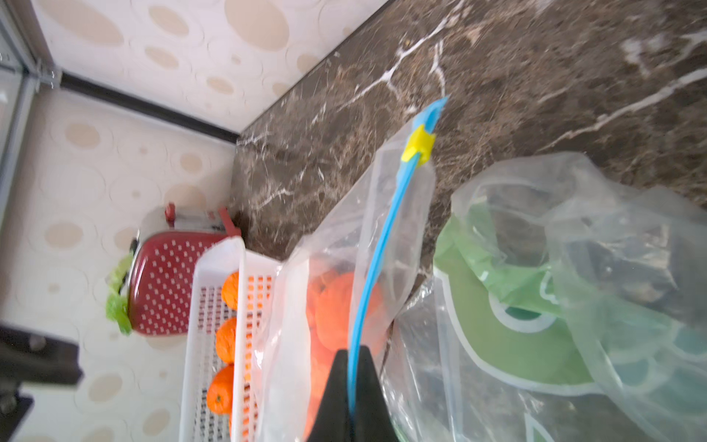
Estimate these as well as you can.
**Range to the spot at (93, 379)?**
Roughly 58.5 centimeters

**Looking at this photo, is the spot at (384, 66) or the spot at (503, 42) farther from where the picture was taken?**
The spot at (384, 66)

**Is the spot at (413, 320) nearer the camera than the basket at (192, 344), or is it the reverse?**
The spot at (413, 320)

**Is the spot at (84, 165) or the spot at (315, 154) the nearer one?**
The spot at (315, 154)

**Tell me the distance between the camera and the spot at (387, 108).**
Roughly 30.2 centimeters

